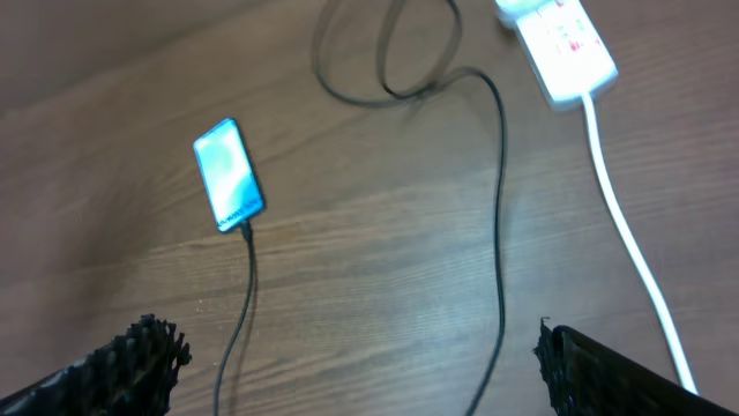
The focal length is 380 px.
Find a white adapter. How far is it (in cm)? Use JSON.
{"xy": [568, 53], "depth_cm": 37.5}
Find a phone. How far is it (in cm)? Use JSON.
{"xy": [229, 178], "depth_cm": 50.8}
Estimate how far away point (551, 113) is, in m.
0.388
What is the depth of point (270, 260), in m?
0.460
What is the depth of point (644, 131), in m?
0.353
